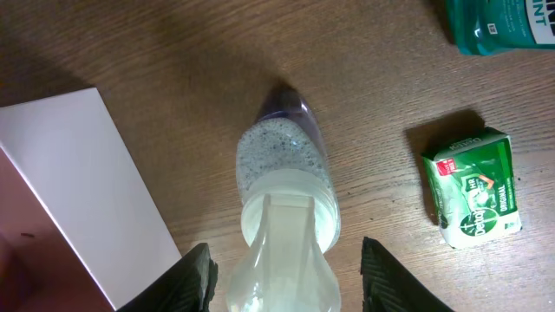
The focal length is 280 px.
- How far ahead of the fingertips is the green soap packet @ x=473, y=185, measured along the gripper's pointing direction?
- 10.6 cm
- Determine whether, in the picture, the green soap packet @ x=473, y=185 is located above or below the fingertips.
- above
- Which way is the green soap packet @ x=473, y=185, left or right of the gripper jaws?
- right
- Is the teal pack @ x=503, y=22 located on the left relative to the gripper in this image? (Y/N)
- N
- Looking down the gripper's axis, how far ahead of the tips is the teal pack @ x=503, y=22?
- 9.0 cm
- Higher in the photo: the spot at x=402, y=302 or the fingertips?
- the fingertips
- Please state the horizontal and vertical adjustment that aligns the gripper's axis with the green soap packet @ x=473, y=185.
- right 14.5 cm, down 3.4 cm
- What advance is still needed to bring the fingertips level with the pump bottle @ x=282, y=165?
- 4.2 cm
